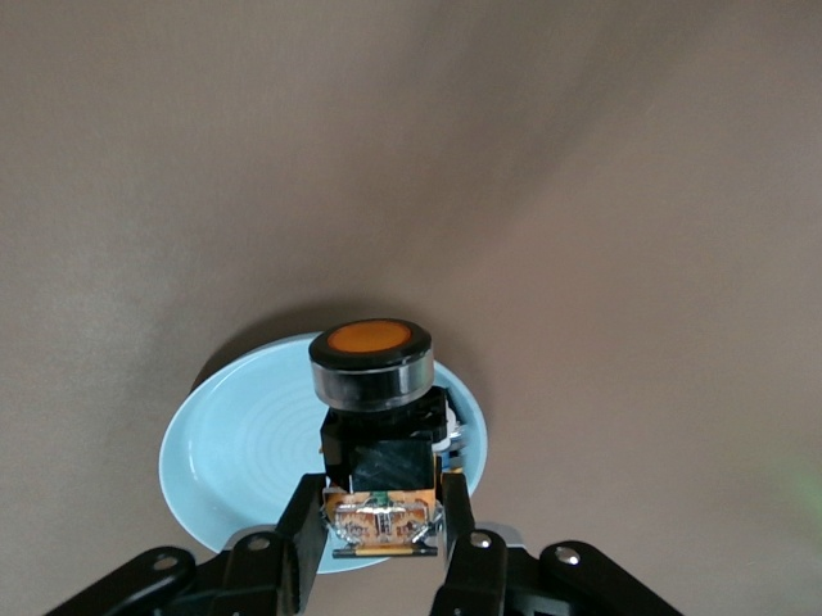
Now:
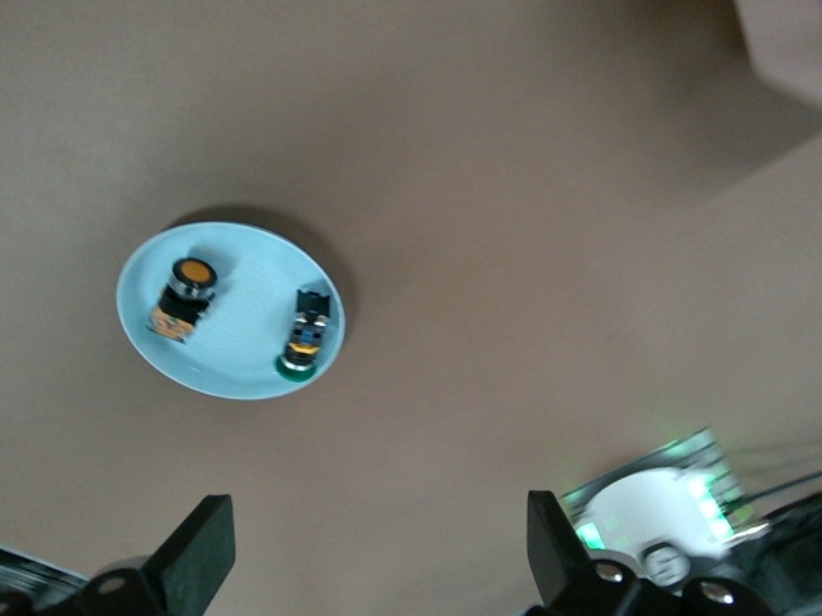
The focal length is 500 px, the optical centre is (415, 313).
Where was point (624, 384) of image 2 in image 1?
out of view
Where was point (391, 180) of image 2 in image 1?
[485, 189]
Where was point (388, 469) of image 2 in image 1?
hidden
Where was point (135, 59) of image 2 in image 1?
[58, 161]
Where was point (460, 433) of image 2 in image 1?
[675, 496]
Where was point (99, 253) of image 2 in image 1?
[124, 446]
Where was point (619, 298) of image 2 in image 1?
out of view
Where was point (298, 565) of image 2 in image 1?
out of view
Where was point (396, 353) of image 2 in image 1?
[561, 428]
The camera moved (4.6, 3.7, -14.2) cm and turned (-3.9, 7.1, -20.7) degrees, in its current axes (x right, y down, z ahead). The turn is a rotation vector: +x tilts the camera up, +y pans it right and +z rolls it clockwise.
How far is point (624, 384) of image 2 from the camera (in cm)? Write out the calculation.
In image 1: out of view, so can't triangulate
Estimated depth ≈ 53.8 cm
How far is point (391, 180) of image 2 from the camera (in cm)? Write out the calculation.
In image 1: (485, 189)
Lens distortion: small
Corrected for the turn = (485, 189) rotated by (3.9, -7.1, 20.7) degrees = (470, 177)
Disparity in x = 470 - 391 = 79 px
Pixels from centre = 470 - 415 = 55 px
Depth = (focal length × move right - pixels from centre × move ahead) / disparity = (500 × 4.6 - 55 × (-14.2)) / 79 = (2300 - (-781)) / 79 = 3081 / 79 = 39.0 cm
